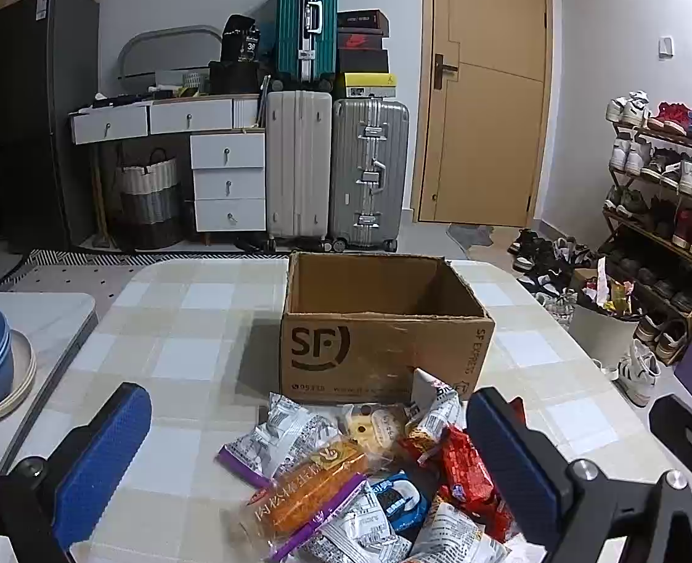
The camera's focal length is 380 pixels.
* **the spot at pixel <321, 116> z distance from camera:** 5 feet.
* **estimated depth of the spot at pixel <236, 26>:** 5 feet.
* **closer to camera (the spot at pixel <68, 460> vs the spot at pixel <492, 88>):** The spot at pixel <68, 460>.
* **the spot at pixel <572, 198> distance from lens:** 7 feet.
